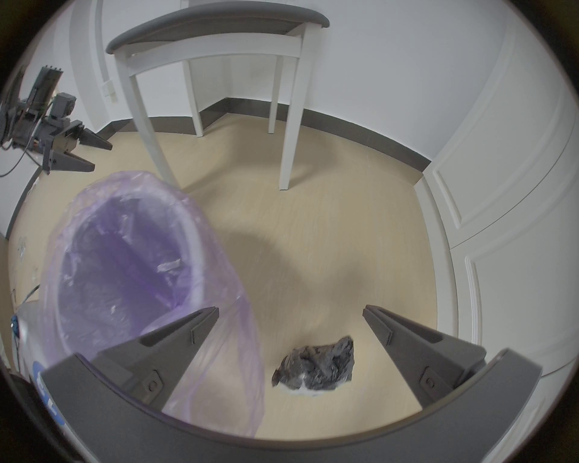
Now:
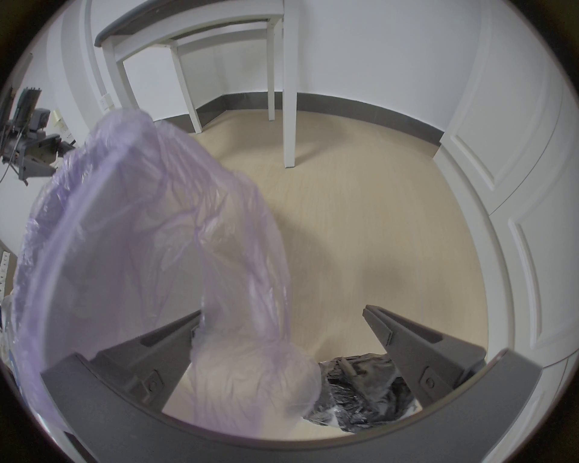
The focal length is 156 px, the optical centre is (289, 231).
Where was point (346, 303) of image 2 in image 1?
[317, 310]
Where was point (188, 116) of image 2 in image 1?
[191, 118]
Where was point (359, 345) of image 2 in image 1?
[324, 342]
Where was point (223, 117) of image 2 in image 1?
[224, 121]
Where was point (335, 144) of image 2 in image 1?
[326, 167]
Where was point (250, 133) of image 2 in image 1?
[249, 146]
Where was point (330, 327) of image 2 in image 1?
[304, 327]
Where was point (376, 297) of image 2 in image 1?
[340, 308]
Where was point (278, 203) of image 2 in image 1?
[271, 225]
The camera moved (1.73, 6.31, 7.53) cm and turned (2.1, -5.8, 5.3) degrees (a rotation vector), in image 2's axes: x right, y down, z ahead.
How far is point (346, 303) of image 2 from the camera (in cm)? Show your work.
Same point in image 1: (317, 310)
Lens distortion: too large to triangulate
Depth ~ 23.3 cm
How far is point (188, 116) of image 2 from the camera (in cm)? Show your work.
Same point in image 1: (191, 118)
Lens distortion: too large to triangulate
Depth ~ 49.7 cm
